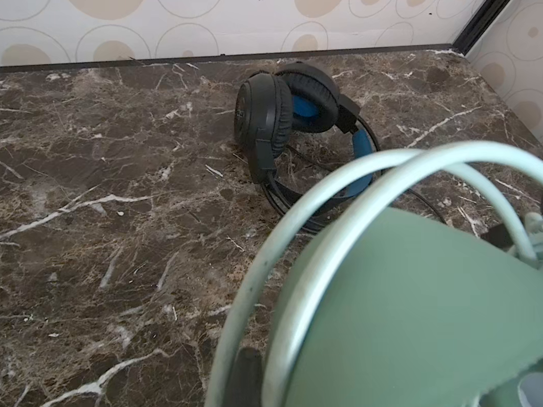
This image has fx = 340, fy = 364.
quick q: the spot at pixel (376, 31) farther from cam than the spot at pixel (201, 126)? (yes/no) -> yes
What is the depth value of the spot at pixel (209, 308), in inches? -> 14
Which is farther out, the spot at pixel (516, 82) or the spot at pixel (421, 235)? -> spot at pixel (516, 82)
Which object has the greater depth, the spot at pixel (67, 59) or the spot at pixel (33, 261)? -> spot at pixel (67, 59)
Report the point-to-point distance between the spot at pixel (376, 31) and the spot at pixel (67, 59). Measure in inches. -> 22
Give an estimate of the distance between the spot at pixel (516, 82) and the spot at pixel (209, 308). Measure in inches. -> 31
